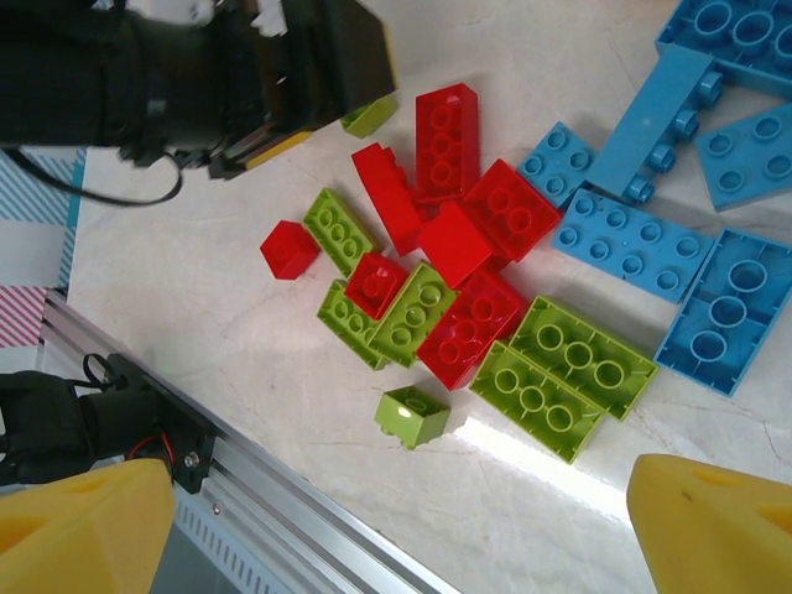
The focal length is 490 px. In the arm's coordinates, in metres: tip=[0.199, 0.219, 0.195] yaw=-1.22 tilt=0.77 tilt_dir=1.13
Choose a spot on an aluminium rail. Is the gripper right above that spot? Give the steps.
Aluminium rail: pixel (248, 495)
Spot straight below the gripper: (595, 387)
Offset right in the picture ≈ -0.285 m
Offset up in the picture ≈ -0.111 m
Picture right, in the arm's axes = (cos(yaw), sin(yaw)) = (cos(-1.22), sin(-1.22)) = (0.344, -0.939)
Picture up, in the arm's axes = (-sin(yaw), cos(yaw)) = (0.939, 0.344)
Move = offset right × picture right + offset up × picture up = -0.285 × (0.344, -0.939) + (-0.111) × (0.939, 0.344) = (-0.202, 0.229) m
Target = tip + move = (0.199, 0.219) + (-0.202, 0.229) = (-0.003, 0.448) m
Length of the move = √((-0.202)² + 0.229²) = 0.305 m
Lined up (within 0.02 m)? 0.305 ≥ 0.02, so no
